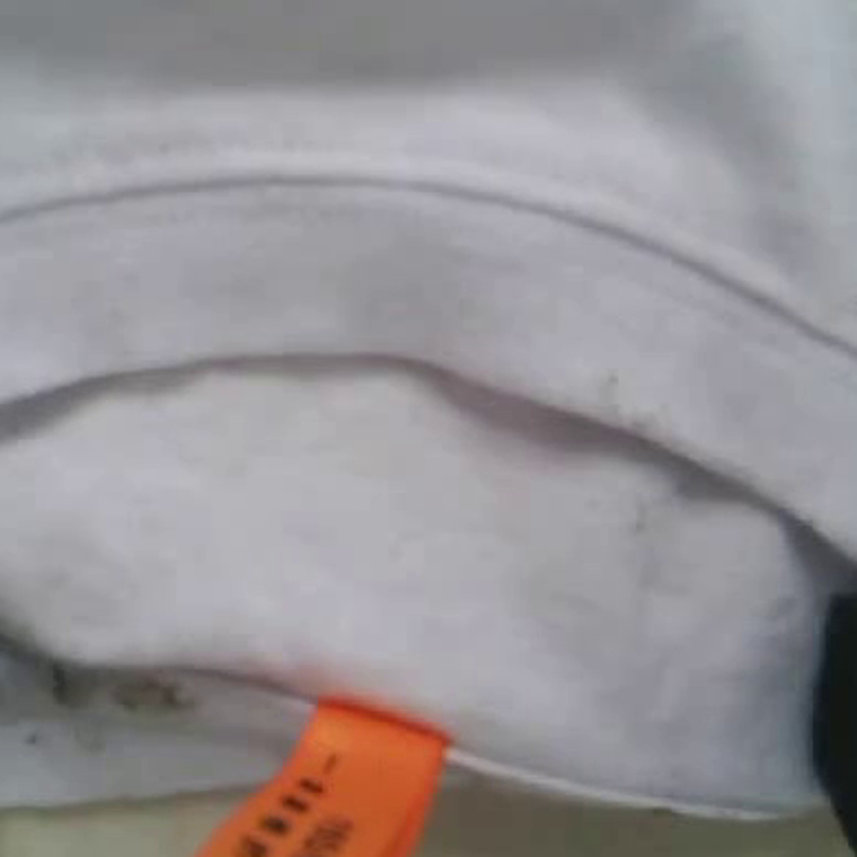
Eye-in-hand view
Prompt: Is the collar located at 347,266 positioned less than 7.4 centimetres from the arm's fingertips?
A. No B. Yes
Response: B

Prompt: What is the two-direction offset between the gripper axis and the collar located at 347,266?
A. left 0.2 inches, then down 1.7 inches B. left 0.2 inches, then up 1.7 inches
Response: B

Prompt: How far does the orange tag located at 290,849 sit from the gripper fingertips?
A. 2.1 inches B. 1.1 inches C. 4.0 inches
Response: B

